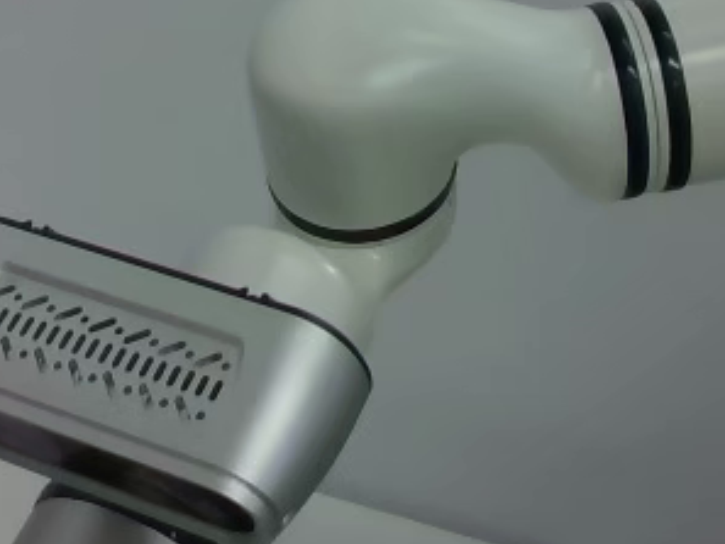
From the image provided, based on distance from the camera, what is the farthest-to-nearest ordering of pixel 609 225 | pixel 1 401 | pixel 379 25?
pixel 609 225, pixel 379 25, pixel 1 401

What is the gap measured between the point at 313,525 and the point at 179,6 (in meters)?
0.298

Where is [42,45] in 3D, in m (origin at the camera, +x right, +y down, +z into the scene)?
(-0.181, -0.129, 0.830)

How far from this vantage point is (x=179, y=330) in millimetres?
385

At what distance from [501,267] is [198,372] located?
480mm

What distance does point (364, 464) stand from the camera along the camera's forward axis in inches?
34.39

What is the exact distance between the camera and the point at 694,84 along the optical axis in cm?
43.8

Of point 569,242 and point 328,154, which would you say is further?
point 569,242

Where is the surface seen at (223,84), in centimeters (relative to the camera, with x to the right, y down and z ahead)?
(-7.8, -10.6, 83.3)

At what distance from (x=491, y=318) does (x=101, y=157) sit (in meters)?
0.241

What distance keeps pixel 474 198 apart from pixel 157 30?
0.661ft

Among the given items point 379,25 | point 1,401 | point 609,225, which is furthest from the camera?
point 609,225

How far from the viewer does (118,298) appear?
38.9 centimetres

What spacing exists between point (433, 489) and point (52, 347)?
0.517m

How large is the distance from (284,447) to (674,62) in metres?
0.165

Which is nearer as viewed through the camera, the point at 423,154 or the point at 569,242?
the point at 423,154

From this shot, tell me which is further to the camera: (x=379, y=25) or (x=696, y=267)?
(x=696, y=267)

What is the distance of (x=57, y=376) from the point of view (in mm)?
379

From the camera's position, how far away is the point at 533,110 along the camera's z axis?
0.437 m

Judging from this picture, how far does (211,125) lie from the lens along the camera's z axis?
2.751 feet

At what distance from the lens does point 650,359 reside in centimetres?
85.0

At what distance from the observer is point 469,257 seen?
843mm

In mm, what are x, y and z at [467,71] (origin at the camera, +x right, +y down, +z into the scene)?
(30, -57, 428)
